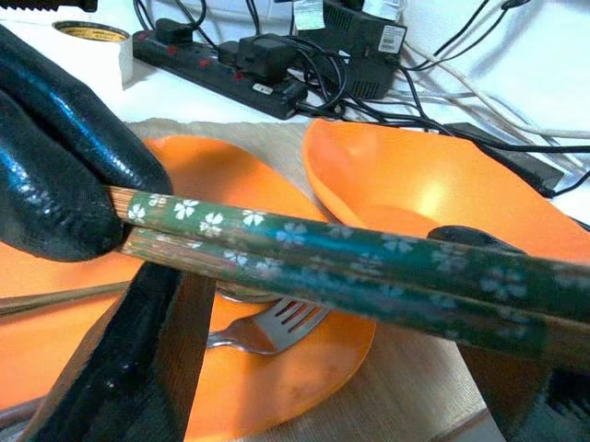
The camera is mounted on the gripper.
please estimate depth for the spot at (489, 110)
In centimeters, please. 45.3
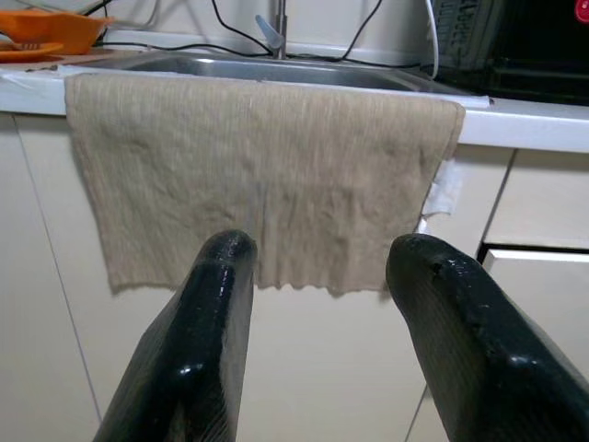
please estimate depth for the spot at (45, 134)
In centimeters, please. 39.5
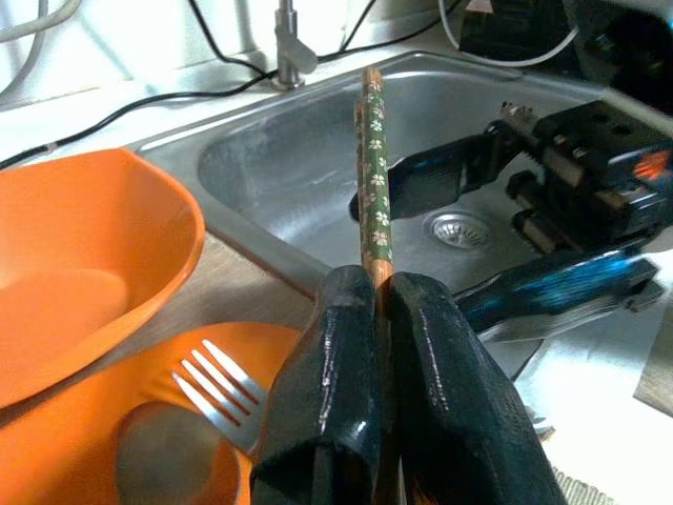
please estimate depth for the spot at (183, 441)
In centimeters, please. 17.1
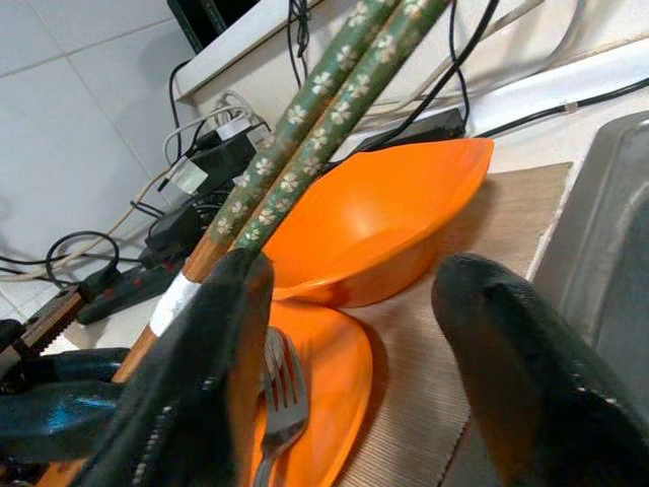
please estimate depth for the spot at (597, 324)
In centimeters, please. 17.7
